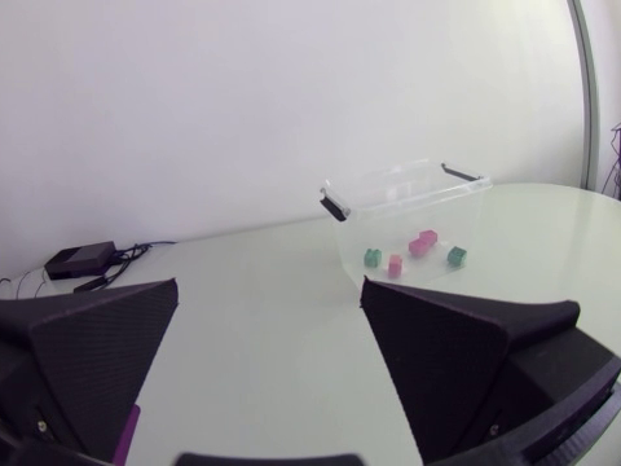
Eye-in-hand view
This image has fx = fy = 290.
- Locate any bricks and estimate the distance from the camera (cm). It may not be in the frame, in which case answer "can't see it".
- column 396, row 264, 47.3 centimeters
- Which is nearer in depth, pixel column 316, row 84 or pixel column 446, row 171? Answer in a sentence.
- That would be pixel column 446, row 171.
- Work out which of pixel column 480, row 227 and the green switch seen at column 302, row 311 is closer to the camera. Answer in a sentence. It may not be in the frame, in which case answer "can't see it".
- can't see it
